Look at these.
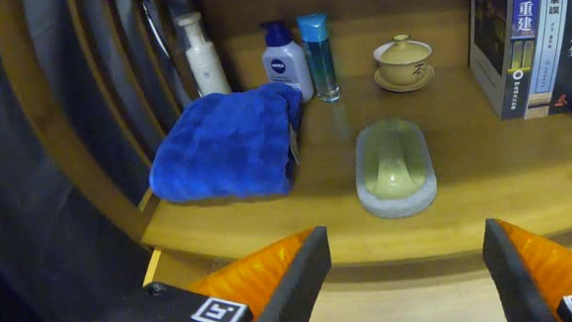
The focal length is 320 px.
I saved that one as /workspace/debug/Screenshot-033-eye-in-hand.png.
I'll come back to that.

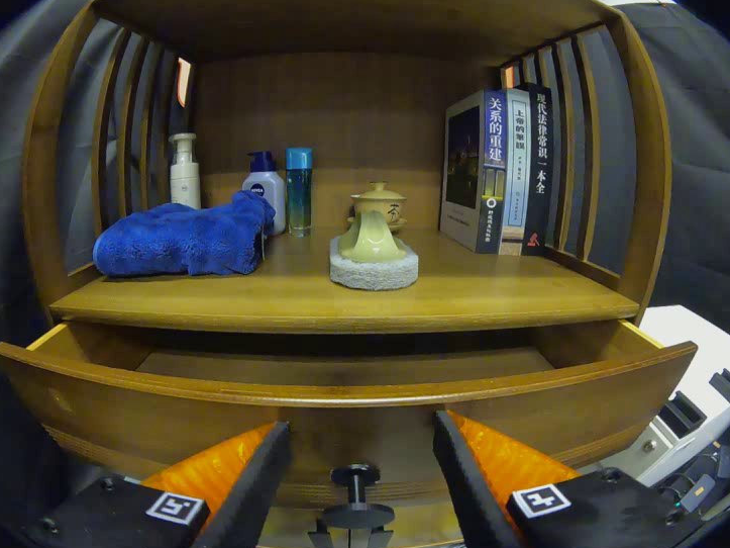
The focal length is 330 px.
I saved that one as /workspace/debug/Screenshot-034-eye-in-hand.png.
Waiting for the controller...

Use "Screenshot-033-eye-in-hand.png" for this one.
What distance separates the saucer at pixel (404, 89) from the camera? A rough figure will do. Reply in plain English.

Depth: 398 mm.

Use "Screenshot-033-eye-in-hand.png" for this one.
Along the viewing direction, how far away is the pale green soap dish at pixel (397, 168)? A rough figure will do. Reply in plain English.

251 mm.

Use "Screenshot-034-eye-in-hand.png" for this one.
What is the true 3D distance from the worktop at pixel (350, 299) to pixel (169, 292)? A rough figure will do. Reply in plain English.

The distance is about 147 mm.

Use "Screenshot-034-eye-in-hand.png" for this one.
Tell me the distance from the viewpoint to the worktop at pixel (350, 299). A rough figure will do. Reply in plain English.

The camera is 232 mm from the worktop at pixel (350, 299).

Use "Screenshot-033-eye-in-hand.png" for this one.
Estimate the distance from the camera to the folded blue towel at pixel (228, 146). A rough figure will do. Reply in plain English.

It's about 326 mm away.

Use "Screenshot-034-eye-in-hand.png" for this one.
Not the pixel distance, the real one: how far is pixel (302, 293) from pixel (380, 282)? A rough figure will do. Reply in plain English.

They're about 58 mm apart.

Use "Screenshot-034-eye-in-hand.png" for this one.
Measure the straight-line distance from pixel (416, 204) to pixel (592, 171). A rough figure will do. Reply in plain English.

It comes to 298 mm.

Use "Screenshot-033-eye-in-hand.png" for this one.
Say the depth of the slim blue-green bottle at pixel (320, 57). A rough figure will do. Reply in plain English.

Maybe 397 mm.

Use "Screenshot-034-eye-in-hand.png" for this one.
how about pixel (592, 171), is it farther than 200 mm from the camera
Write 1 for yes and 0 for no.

1

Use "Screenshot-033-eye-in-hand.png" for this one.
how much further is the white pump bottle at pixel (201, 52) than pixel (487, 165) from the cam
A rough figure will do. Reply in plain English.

The white pump bottle at pixel (201, 52) is farther by 146 mm.

